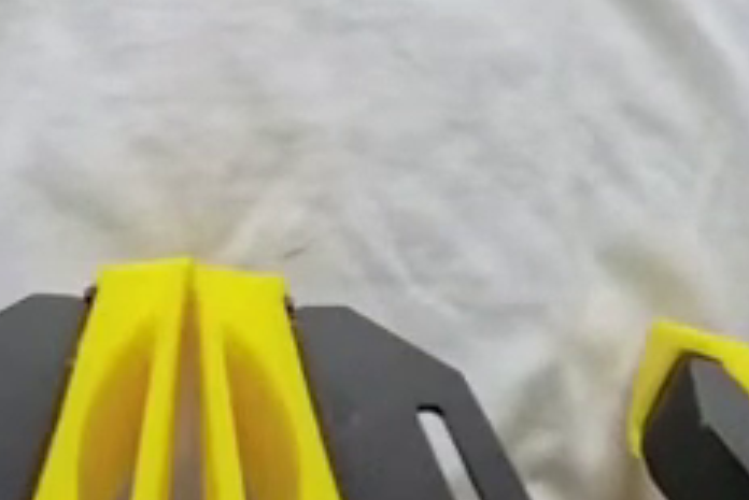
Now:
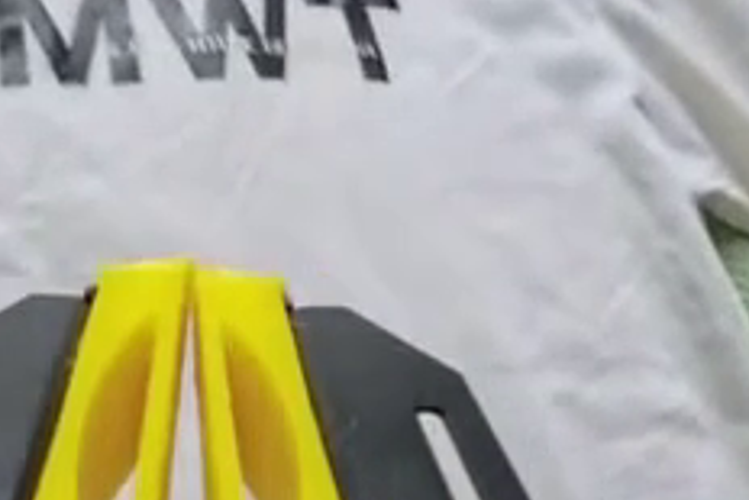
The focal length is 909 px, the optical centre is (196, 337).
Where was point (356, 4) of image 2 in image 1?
out of view
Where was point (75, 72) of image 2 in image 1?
out of view
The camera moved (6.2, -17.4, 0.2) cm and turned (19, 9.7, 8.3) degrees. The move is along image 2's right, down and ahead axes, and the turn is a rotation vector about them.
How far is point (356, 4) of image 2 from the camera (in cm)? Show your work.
Match in image 1: out of view, so can't triangulate
Estimated depth ~ 33.9 cm
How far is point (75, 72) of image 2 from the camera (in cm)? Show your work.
Match in image 1: out of view, so can't triangulate
Estimated depth ~ 30.2 cm
